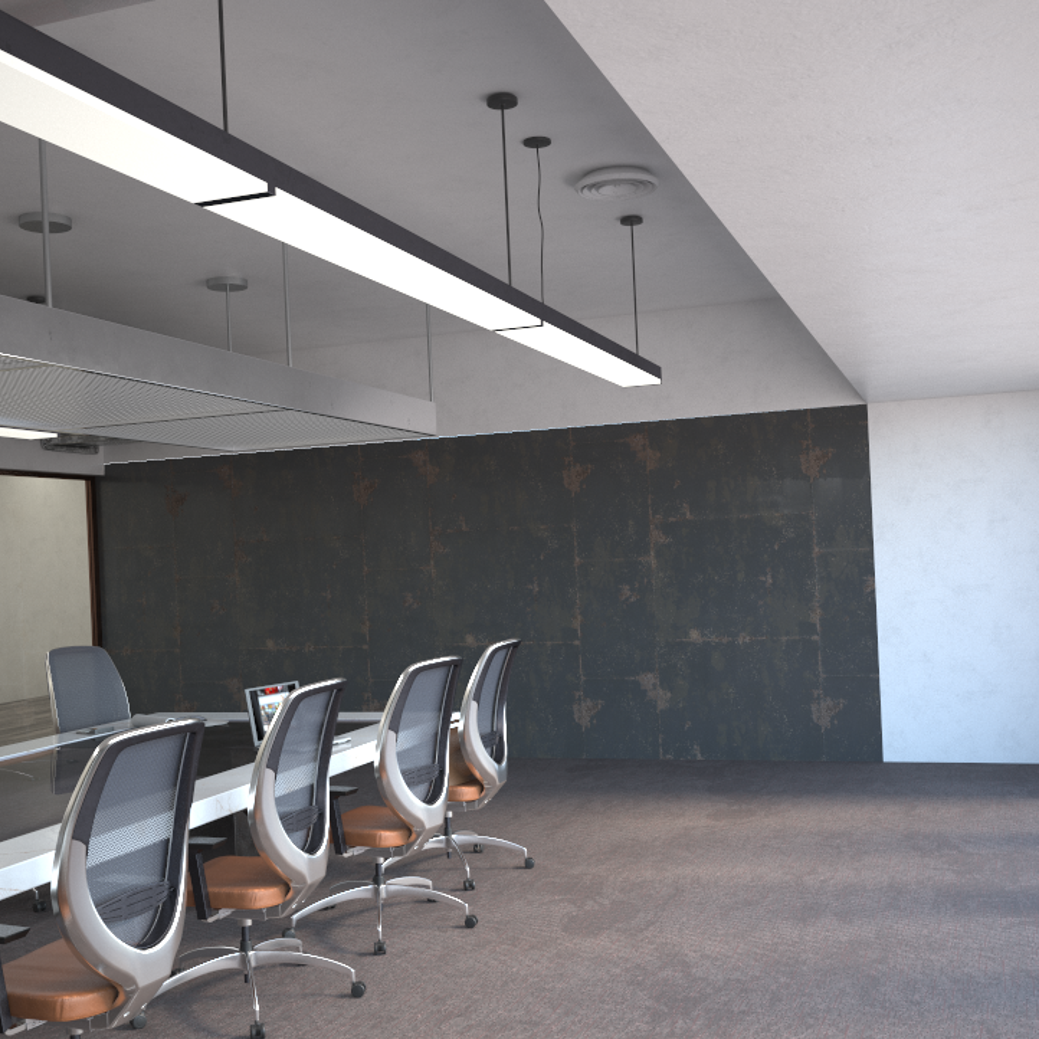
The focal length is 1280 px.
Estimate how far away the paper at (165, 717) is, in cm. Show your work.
Opposite edges: (130, 718), (240, 718)
True size ≈ 58.9 cm
Size in pixels = 240 - 130 = 110 px
Depth = focal length * true size / size in pixels = 1280 * 58.9 / 110 = 685.4 cm
